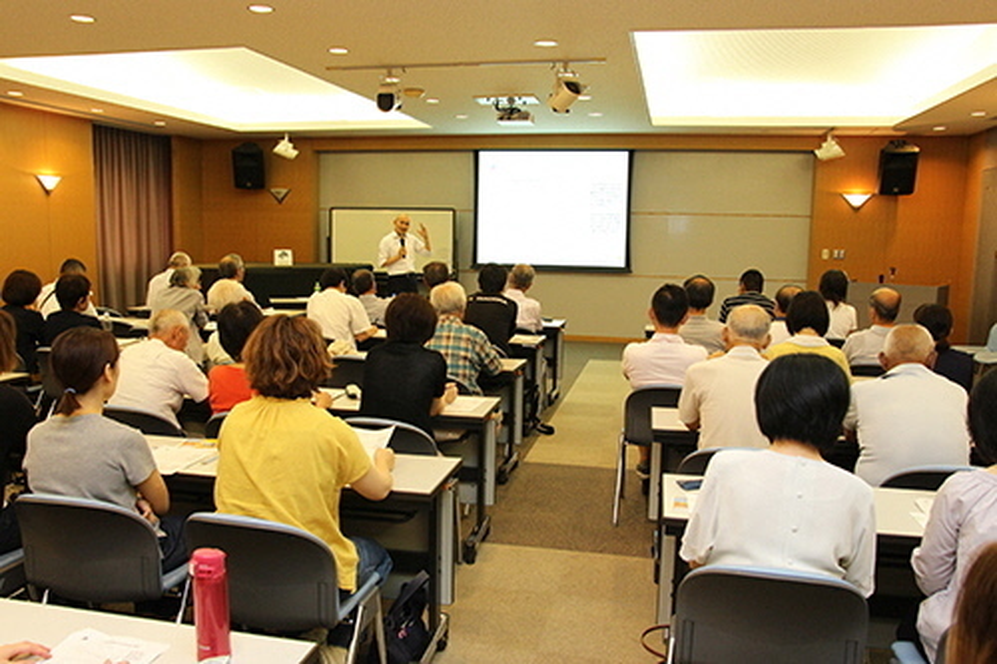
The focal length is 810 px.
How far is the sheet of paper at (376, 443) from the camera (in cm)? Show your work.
Edges: (351, 429), (395, 429)
Physical size: about 15.8 cm
Apparent size = 395 - 351 = 44 px
Distance = focal length * physical size / apparent size = 810 * 15.8 / 44 = 290.9 cm
